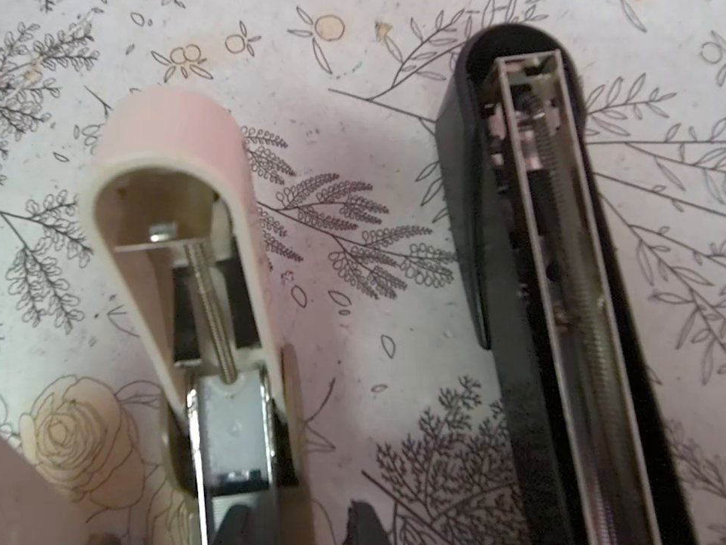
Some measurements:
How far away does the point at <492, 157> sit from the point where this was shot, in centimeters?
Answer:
around 11.1 centimeters
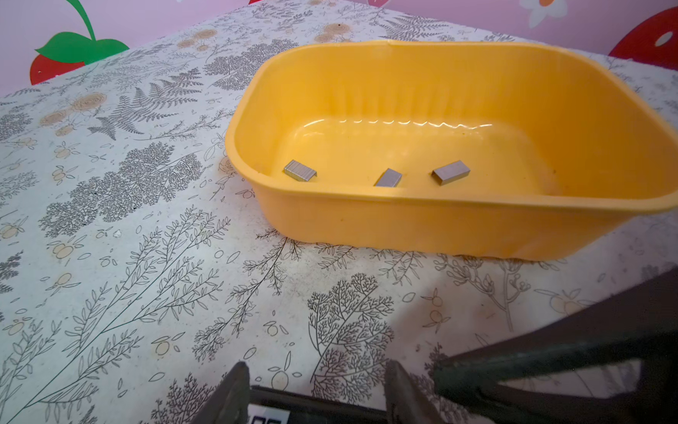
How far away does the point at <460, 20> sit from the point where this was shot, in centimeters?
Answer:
around 49.0 centimeters
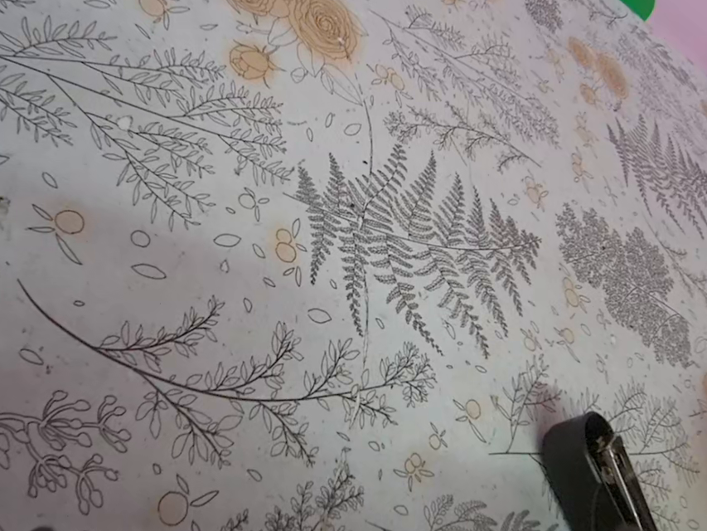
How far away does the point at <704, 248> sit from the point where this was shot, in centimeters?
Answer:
around 44.4 centimeters
